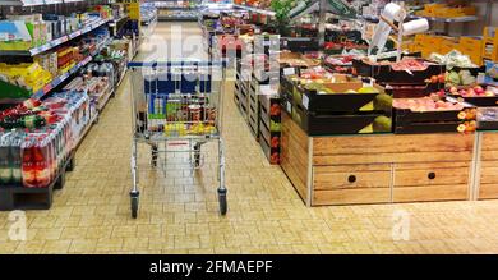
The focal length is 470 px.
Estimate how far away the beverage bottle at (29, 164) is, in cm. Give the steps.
Opposite edges: (27, 136), (29, 186)
True size ≈ 39.2 cm
Size in pixels = √((29 − 27)² + (186 − 136)²) = 50 px
Depth = focal length × true size ÷ size in pixels = 470 × 39.2 ÷ 50 = 368.5 cm
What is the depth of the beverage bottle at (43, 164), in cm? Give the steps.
Opposite edges: (41, 137), (43, 186)
True size ≈ 37.9 cm
Size in pixels = √((43 − 41)² + (186 − 137)²) = 49 px
Depth = focal length × true size ÷ size in pixels = 470 × 37.9 ÷ 49 = 363.5 cm
